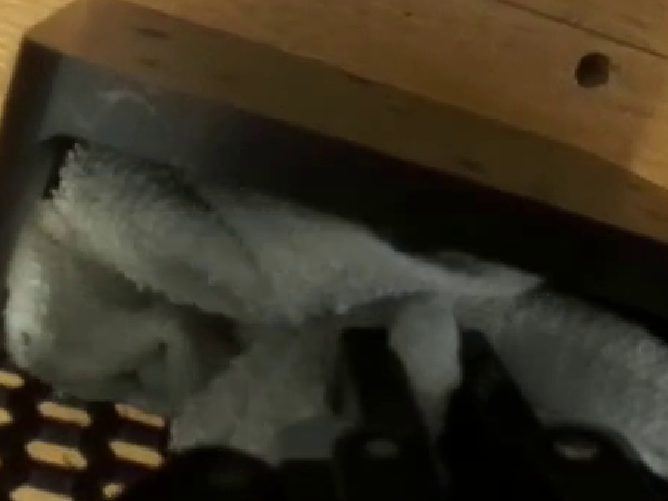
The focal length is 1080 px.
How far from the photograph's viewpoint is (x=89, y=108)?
0.14 m

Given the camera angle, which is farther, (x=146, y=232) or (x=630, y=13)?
(x=630, y=13)

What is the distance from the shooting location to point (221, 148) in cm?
14.6

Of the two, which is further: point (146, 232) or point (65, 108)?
point (146, 232)

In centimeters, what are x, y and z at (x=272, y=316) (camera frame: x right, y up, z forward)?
(-1.0, -1.0, 16.8)

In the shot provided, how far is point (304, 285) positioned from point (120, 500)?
5.8 centimetres

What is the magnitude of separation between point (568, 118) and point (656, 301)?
0.14 meters

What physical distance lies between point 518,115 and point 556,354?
0.426ft

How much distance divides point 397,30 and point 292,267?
13.0 cm

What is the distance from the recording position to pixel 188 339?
0.575 feet

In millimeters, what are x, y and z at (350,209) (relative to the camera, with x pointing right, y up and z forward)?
(2, 6, 152)

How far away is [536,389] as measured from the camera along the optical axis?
16.9cm

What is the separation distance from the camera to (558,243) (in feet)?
0.52

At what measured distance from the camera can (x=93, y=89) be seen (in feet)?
0.46

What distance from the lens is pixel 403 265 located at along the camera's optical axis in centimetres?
16.5

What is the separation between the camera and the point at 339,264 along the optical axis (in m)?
0.16

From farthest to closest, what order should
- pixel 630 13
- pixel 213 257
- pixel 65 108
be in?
pixel 630 13, pixel 213 257, pixel 65 108

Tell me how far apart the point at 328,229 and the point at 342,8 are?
0.410 ft

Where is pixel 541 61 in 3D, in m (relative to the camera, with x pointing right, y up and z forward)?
(0.053, 0.049, 0.286)

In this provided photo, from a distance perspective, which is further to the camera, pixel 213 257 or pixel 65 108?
pixel 213 257

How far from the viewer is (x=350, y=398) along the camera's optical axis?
0.483ft

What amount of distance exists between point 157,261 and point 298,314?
2.4 cm

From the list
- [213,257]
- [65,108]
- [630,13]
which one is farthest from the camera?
[630,13]
